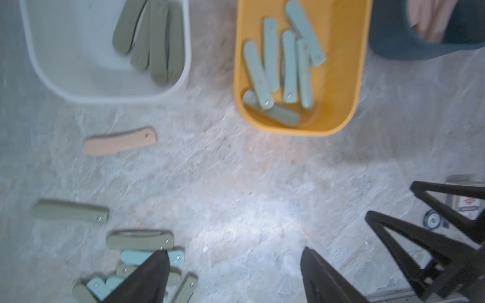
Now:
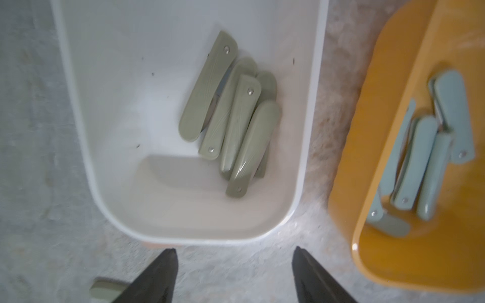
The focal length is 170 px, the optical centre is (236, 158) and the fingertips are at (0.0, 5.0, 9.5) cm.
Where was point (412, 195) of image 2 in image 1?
[294, 90]
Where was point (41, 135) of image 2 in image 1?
out of view
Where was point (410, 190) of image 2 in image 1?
[291, 86]
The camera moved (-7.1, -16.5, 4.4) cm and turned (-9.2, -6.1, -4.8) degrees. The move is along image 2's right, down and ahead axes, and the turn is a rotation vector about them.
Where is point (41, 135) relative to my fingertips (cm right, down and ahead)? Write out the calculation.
Match in image 1: out of view, so can't triangulate
Depth by eye ≈ 18.1 cm
Right of the camera = (x − centre x) × depth / focal length = (41 − 236) × 18.1 / 170 = -20.8 cm
Down from the camera = (y − centre y) × depth / focal length = (135 − 158) × 18.1 / 170 = -2.4 cm
Offset = (right, down, depth) − fingertips = (-20.8, -2.4, 18.1) − (0.0, 5.0, 9.5) = (-20.8, -7.4, 8.6) cm
Would the fingertips close on that exact spot? no
